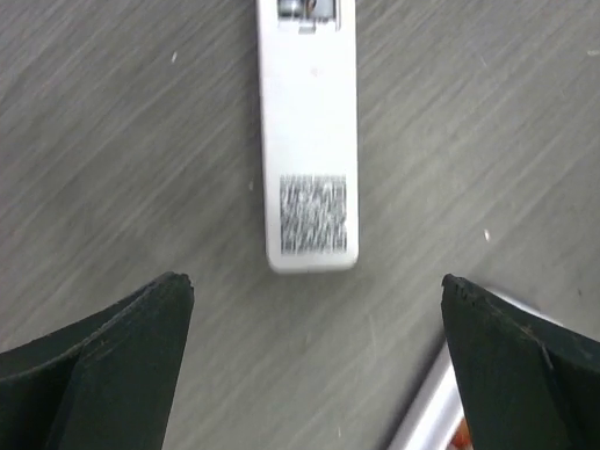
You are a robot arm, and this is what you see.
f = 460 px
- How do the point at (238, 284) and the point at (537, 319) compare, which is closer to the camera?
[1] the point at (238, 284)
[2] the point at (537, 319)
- [2]
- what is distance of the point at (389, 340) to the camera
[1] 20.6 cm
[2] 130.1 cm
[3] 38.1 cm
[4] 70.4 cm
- [1]
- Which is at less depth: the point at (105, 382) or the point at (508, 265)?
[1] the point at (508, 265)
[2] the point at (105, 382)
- [2]
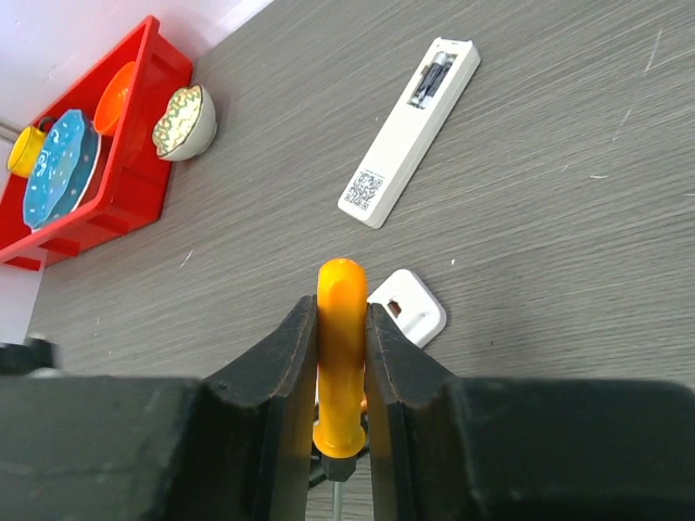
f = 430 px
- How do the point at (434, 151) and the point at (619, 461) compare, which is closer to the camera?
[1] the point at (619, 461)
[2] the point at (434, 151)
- [1]
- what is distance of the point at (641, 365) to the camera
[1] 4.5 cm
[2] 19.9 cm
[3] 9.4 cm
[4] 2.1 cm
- [2]
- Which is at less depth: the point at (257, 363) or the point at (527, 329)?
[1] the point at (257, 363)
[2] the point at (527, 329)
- [1]
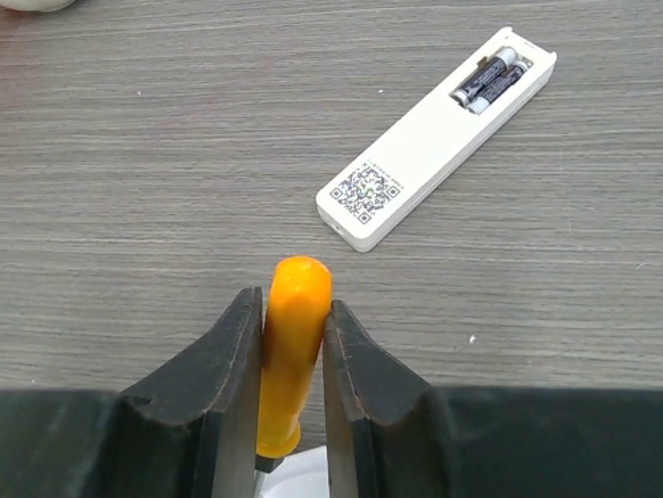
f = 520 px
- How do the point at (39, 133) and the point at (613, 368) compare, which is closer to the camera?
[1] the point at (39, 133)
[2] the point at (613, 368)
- [2]
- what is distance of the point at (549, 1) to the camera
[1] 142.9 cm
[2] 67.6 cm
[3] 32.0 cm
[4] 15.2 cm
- [3]
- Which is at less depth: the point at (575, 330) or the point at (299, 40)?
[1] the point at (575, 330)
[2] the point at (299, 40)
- [1]
